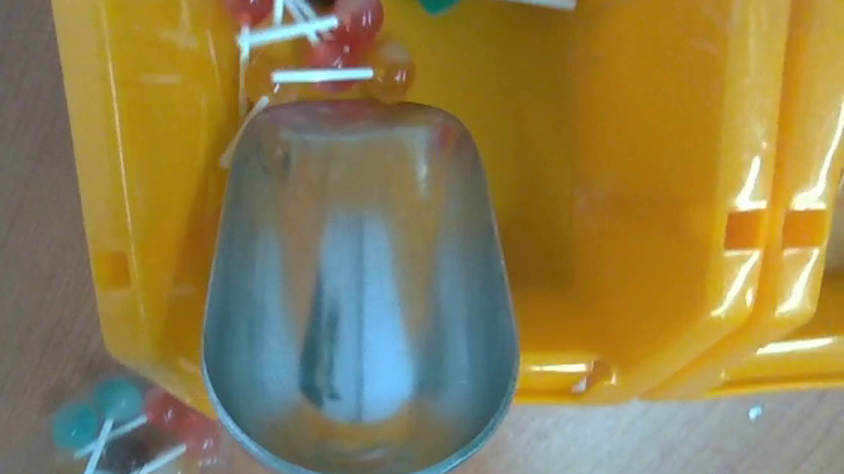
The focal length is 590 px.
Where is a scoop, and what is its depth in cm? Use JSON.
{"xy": [362, 335], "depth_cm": 11.9}
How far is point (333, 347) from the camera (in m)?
0.118
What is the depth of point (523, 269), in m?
0.179
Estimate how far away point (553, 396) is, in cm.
15.6
